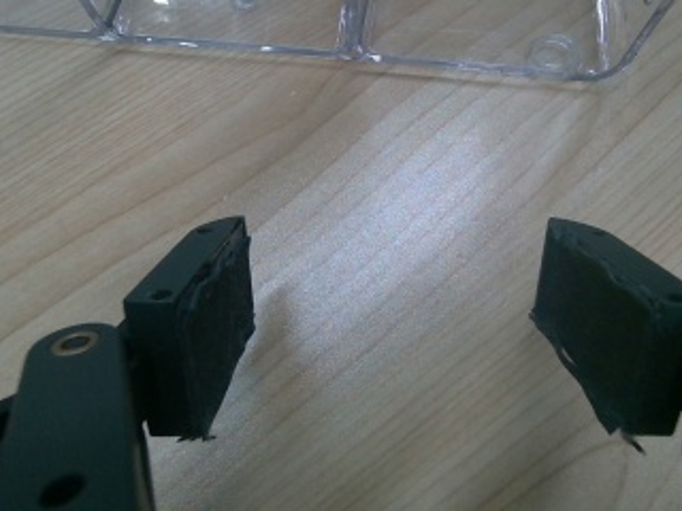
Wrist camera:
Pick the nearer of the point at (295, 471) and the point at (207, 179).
the point at (295, 471)

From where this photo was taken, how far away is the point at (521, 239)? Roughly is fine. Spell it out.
five inches

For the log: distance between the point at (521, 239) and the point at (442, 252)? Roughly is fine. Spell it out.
one inch

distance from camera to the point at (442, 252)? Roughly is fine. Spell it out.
five inches

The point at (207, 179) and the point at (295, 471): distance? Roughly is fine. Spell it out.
three inches

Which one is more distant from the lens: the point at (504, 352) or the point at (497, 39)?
the point at (497, 39)

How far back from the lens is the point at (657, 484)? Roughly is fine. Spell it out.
four inches

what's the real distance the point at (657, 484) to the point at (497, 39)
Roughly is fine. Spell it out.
five inches

